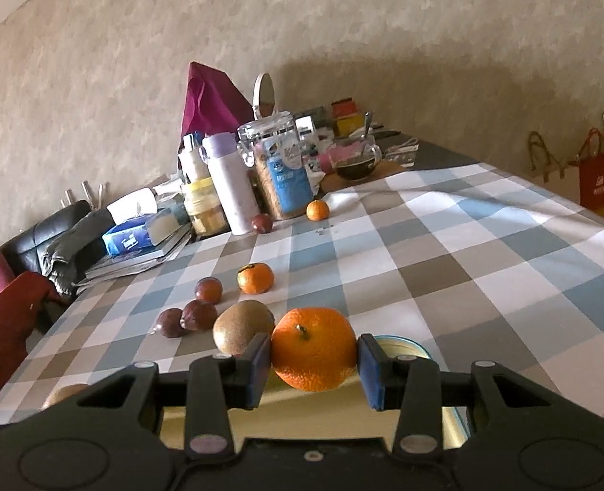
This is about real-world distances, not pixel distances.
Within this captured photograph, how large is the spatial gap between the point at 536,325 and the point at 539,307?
0.074ft

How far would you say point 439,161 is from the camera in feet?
2.412

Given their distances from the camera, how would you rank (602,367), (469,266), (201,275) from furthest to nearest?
(201,275) > (469,266) > (602,367)

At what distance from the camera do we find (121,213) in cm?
77.7

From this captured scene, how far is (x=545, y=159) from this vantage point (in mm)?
1672

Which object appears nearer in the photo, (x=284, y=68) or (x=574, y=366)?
(x=574, y=366)

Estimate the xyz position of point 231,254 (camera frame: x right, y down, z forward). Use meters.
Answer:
(-0.118, 0.014, 0.592)

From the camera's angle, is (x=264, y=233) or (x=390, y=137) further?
(x=390, y=137)

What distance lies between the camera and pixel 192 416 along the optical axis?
6.3 cm

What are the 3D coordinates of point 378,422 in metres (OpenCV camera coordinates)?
(0.045, 0.105, 0.191)

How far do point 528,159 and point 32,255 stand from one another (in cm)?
295.8

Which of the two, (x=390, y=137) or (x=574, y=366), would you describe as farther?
(x=390, y=137)

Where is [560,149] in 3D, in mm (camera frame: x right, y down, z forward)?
(1522, -584, 1659)

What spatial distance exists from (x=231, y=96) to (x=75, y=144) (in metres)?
1.153

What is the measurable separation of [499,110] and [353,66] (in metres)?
0.818

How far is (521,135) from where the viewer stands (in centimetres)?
165.4

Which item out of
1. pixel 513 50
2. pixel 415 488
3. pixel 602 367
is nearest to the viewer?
pixel 415 488

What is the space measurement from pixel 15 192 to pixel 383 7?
2478 millimetres

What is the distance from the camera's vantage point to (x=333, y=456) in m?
0.053

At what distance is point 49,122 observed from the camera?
1662 mm

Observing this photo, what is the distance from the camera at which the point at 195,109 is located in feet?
3.302

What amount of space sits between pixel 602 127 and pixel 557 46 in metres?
0.603

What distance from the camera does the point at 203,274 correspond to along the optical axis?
54.8 centimetres
